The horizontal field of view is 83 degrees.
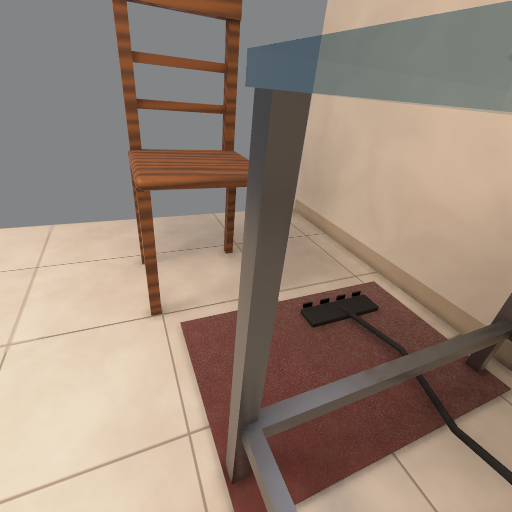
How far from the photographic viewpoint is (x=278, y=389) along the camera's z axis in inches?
32.24

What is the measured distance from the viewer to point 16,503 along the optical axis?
56.3 cm

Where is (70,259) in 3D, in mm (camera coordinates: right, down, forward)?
(-837, 16, 1303)

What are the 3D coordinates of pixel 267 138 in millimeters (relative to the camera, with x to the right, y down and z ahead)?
(11, -110, 270)

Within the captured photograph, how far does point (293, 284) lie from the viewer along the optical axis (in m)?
1.292

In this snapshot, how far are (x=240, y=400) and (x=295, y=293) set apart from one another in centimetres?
79.5

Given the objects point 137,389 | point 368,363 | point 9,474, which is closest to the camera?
point 9,474

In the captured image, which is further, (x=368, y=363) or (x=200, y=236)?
(x=200, y=236)

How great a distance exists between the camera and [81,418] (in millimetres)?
712

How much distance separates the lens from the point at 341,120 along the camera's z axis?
1547mm

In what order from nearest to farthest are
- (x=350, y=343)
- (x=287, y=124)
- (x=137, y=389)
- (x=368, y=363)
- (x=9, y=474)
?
(x=287, y=124)
(x=9, y=474)
(x=137, y=389)
(x=368, y=363)
(x=350, y=343)

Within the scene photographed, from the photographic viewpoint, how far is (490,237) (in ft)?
3.199

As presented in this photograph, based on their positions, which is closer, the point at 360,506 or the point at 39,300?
the point at 360,506

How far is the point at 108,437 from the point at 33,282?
0.774 m

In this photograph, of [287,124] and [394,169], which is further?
[394,169]

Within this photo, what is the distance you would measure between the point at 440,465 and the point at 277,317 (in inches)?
23.46

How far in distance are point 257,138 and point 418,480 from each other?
2.695 ft

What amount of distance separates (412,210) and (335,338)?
0.656 meters

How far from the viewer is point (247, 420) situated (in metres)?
0.508

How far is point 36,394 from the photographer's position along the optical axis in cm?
75.3

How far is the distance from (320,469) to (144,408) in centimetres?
45.3

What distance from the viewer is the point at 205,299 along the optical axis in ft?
3.763

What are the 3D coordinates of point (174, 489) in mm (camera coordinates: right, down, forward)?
(-171, 489, 605)
